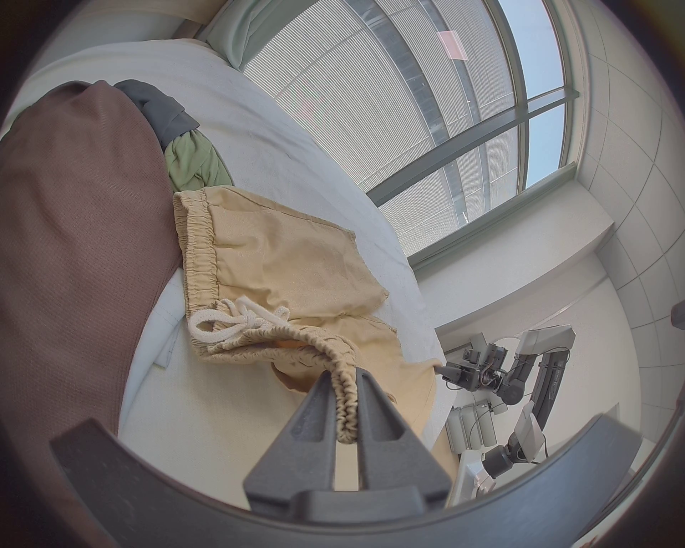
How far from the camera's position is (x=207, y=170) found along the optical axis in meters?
0.178

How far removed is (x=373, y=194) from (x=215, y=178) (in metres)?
1.396

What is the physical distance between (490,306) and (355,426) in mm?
2280

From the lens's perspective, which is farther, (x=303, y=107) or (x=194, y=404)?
(x=303, y=107)

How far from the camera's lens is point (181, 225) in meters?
0.142

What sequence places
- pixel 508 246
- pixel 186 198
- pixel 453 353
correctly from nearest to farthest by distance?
pixel 186 198 < pixel 508 246 < pixel 453 353

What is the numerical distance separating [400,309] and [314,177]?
55.0cm

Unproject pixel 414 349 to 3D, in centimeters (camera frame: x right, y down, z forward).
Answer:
(24.8, 25.5, 58.2)

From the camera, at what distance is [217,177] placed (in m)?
0.189

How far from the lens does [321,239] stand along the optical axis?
357mm

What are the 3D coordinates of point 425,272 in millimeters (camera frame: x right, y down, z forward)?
(987, -33, 2083)

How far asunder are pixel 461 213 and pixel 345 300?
1976mm

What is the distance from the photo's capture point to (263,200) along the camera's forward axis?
25.2 cm

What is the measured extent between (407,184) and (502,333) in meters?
2.195

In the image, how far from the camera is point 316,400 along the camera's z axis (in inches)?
2.47

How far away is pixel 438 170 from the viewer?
1.268 metres

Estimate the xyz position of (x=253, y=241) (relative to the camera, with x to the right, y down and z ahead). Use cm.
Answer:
(-10.4, -4.0, 20.3)

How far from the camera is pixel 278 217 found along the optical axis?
267 millimetres

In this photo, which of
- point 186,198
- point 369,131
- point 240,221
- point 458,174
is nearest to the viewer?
point 186,198

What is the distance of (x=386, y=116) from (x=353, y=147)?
312 millimetres

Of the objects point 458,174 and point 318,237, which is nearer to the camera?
point 318,237

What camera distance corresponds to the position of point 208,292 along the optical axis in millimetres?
144

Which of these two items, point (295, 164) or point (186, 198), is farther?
point (295, 164)
